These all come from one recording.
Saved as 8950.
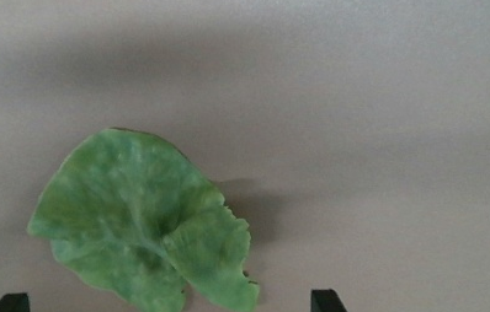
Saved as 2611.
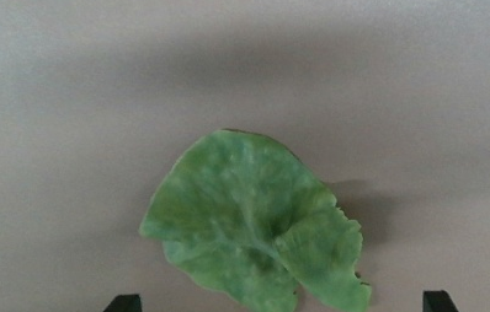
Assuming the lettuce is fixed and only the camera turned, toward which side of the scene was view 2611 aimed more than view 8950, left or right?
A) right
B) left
B
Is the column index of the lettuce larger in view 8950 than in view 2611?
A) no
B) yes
A
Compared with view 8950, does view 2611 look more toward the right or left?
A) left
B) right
A
